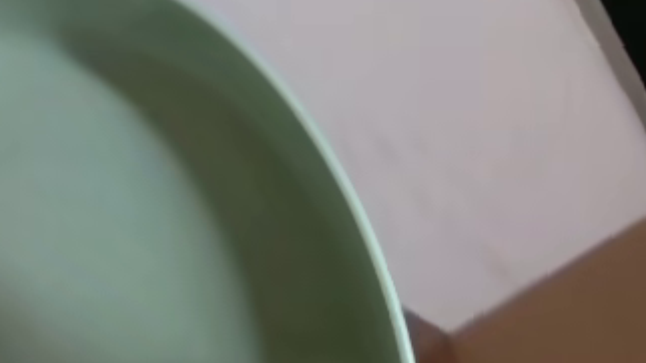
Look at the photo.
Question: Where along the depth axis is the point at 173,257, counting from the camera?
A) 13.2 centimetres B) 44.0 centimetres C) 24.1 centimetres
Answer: A

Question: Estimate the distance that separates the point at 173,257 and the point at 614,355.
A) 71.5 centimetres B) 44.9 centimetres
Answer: A

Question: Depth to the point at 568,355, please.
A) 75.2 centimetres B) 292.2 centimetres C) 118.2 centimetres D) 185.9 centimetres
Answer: A

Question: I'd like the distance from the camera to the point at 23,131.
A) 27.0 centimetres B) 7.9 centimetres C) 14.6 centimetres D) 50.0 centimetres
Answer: C

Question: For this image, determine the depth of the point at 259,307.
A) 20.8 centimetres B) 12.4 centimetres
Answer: B

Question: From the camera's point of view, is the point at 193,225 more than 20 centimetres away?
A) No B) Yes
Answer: A

